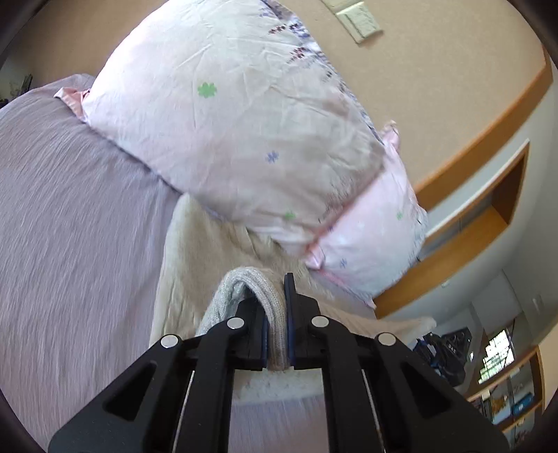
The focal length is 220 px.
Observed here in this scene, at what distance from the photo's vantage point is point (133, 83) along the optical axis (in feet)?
0.66

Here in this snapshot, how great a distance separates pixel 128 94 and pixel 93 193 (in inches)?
5.85

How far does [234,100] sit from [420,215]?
0.62 meters

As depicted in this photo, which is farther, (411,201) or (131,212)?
(411,201)

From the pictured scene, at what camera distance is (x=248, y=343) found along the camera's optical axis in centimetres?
7.1

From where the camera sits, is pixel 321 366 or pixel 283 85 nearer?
pixel 321 366

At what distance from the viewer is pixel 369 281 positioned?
2.118 ft

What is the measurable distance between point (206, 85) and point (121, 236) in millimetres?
235

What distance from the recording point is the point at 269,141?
1.095ft

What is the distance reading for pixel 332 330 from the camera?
0.07 m

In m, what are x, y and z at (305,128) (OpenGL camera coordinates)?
(0.048, 0.175, -0.352)

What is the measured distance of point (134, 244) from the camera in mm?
217

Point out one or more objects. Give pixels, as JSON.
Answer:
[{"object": "lilac bed sheet", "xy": [70, 209]}, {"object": "grey-beige knit garment", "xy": [244, 289]}]

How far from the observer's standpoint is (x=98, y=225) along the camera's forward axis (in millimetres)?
183

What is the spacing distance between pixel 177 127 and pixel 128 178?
0.342ft

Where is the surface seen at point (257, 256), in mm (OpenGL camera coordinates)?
(-39, -55, -399)

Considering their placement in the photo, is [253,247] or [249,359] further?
[253,247]

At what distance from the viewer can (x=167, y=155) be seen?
28.0 centimetres
